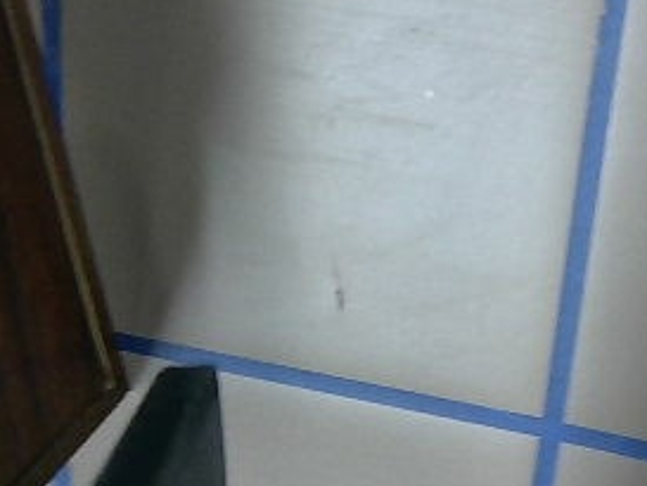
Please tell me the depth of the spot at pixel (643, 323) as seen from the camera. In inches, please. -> 18.2 in
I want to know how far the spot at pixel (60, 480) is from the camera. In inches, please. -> 23.4 in
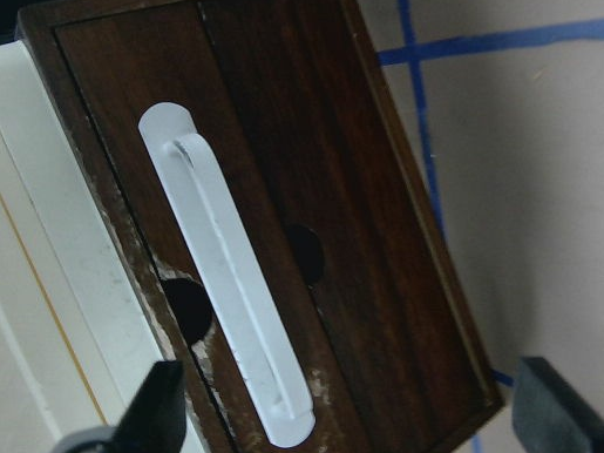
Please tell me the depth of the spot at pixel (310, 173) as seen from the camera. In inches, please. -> 13.4 in
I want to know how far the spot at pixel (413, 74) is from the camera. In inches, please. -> 14.0 in
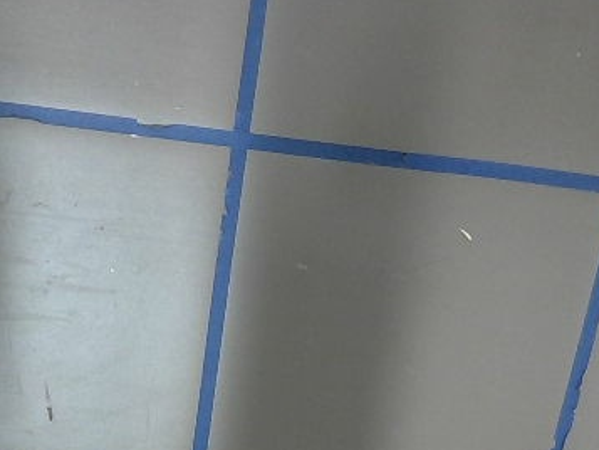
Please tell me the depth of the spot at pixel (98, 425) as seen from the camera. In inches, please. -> 19.8 in
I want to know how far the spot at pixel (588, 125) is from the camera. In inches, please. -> 19.4 in
